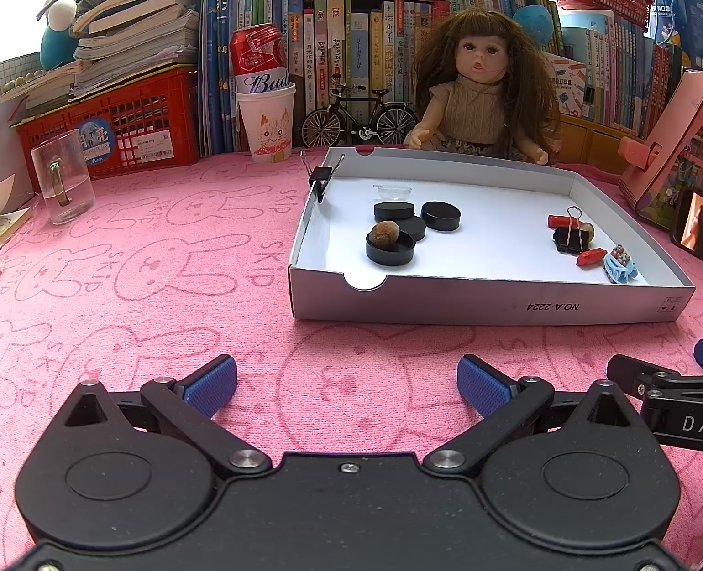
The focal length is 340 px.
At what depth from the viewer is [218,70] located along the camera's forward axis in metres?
0.39

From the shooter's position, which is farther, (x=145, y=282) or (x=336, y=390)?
(x=145, y=282)

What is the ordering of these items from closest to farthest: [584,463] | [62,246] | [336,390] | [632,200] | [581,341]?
[584,463]
[336,390]
[581,341]
[62,246]
[632,200]

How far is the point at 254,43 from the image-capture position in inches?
12.33

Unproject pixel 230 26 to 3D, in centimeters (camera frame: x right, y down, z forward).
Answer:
(-16.6, -35.6, 34.6)

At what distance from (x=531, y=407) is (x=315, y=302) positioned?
12.4 cm

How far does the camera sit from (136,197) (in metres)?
0.35

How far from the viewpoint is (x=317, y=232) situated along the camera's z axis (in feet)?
0.78

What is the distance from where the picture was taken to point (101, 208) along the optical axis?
33.0 cm

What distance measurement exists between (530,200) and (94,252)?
17.78 inches

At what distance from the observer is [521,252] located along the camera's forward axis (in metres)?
0.25

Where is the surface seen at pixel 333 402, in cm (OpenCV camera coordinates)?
(-0.8, 5.4, 14.9)

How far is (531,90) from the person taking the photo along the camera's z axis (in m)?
0.33

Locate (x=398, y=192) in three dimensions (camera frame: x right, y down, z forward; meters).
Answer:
(0.047, -0.093, 0.331)

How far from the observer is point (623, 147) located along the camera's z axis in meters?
0.34

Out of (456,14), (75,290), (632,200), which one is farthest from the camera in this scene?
(632,200)

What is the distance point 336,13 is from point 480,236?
1.273 ft

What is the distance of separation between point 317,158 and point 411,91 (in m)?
0.18

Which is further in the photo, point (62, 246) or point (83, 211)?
point (83, 211)

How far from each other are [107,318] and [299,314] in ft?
0.44

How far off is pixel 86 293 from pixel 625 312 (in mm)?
392

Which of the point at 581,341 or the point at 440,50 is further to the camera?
the point at 440,50

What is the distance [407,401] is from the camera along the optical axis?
0.15 m
